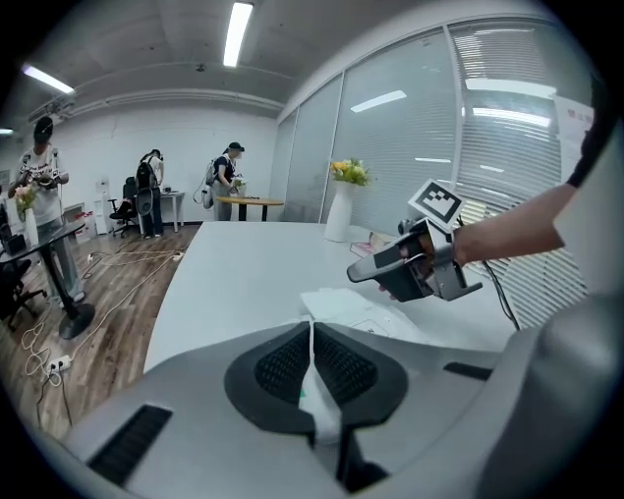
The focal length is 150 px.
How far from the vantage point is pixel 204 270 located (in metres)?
0.26

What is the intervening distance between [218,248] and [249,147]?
3.61m

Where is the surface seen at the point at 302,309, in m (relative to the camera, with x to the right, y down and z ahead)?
(-0.015, 0.094, 0.220)

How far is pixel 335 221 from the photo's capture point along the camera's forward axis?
0.58 meters

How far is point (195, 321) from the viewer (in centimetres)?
15.2

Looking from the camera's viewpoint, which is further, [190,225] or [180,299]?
[190,225]

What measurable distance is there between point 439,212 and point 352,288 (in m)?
0.21

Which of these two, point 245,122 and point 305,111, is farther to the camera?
point 245,122

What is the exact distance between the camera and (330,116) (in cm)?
130.0

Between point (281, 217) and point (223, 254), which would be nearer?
point (223, 254)

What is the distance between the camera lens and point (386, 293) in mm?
293

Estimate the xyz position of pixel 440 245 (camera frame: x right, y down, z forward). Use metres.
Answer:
(0.146, -0.005, 0.138)

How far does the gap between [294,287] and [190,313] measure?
0.574 feet

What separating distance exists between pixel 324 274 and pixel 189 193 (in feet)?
12.46

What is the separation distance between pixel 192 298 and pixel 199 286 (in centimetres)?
3.2

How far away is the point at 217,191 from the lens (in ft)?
6.54

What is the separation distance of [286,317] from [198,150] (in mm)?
3968

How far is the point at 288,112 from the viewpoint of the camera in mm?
2268

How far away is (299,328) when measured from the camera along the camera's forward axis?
0.312ft

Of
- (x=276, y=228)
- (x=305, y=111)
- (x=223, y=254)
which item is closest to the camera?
(x=223, y=254)

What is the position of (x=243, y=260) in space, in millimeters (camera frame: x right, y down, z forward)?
(-163, 27, 331)

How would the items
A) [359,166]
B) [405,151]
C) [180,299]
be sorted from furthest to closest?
1. [405,151]
2. [359,166]
3. [180,299]

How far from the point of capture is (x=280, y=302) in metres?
0.23
